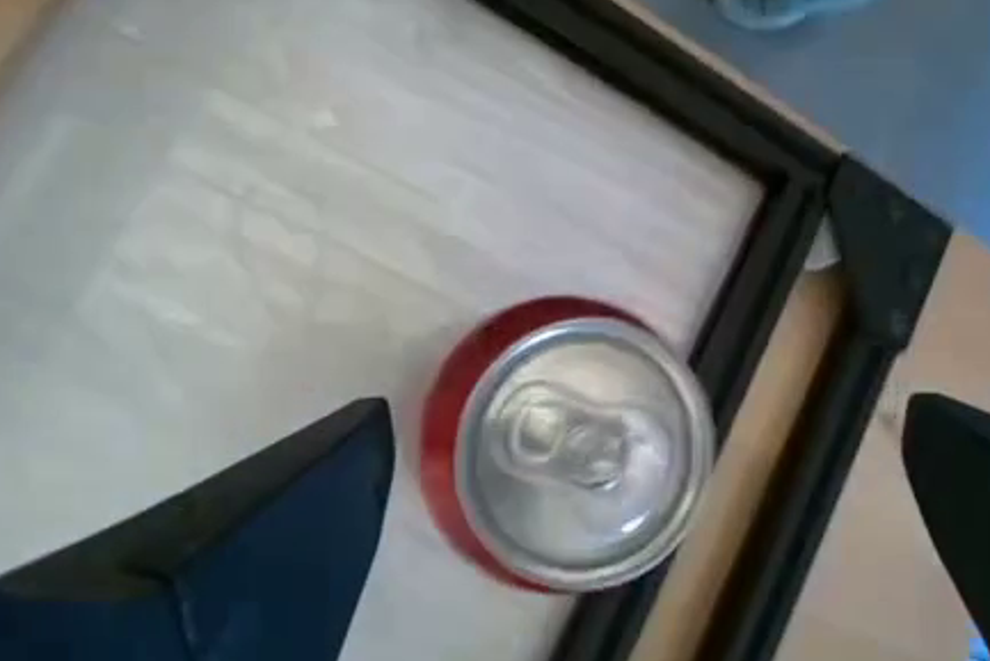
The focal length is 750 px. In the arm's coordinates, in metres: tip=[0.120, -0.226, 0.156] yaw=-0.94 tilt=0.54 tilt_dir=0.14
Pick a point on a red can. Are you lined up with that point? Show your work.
Red can: pixel (568, 449)
Going straight down, the gripper lands at: (556, 428)
Error right in the picture ≈ 0.003 m
Error up in the picture ≈ -0.005 m
Picture right, in the arm's axes = (cos(yaw), sin(yaw)) = (cos(-0.94), sin(-0.94)) = (0.590, -0.808)
Picture up, in the arm's axes = (-sin(yaw), cos(yaw)) = (0.808, 0.590)
Move = error right × picture right + error up × picture up = 0.003 × (0.590, -0.808) + (-0.005) × (0.808, 0.590) = (-0.002, -0.005) m
Goal = tip + move = (0.120, -0.226) + (-0.002, -0.005) = (0.118, -0.231) m
Distance to move = √((-0.002)² + (-0.005)²) = 0.005 m
Lined up (within 0.02 m)? 0.005 < 0.02, so yes
